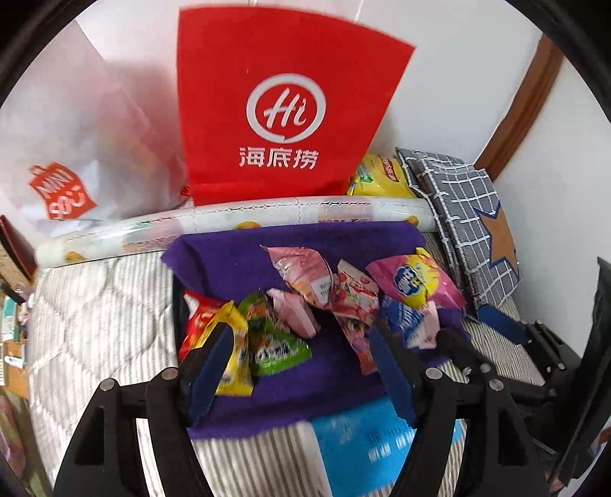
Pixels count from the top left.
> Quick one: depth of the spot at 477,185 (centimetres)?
approx. 38.5 cm
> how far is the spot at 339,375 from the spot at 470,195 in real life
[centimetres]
approx. 44.1 cm
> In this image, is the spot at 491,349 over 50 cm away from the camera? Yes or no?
no
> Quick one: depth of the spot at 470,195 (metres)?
approx. 0.387 m
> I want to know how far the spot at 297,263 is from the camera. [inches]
approx. 9.0 in
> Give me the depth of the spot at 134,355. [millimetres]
approx. 192 mm
